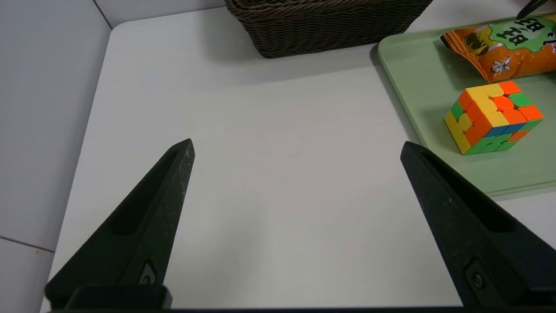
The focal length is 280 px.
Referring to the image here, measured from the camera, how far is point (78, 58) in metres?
0.41

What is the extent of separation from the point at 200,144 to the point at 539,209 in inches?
15.03

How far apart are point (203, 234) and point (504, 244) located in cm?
27.2

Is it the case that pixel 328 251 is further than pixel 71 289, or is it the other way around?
pixel 328 251

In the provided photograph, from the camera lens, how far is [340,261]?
274 mm

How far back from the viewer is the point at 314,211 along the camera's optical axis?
30.2 cm

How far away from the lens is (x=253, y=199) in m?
0.31

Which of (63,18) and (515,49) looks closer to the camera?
(515,49)

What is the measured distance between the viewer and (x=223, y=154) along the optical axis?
348 millimetres

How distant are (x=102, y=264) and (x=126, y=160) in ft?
1.07

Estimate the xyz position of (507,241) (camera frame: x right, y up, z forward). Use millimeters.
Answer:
(59, -22, 72)

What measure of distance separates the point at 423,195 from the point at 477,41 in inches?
15.10

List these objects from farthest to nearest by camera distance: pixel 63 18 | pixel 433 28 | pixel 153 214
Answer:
pixel 433 28
pixel 63 18
pixel 153 214

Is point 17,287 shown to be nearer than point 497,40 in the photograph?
Yes

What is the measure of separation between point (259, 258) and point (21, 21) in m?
0.38

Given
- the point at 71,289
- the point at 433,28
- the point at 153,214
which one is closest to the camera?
the point at 71,289

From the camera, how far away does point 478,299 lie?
78 millimetres

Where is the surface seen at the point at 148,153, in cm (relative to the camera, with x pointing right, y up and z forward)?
(-16.5, 0.6, 35.6)

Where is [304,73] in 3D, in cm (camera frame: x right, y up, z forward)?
(4.0, 12.5, 41.0)

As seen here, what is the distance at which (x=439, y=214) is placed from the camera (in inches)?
3.75

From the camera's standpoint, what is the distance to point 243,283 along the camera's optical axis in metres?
0.27

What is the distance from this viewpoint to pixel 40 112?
0.33 meters
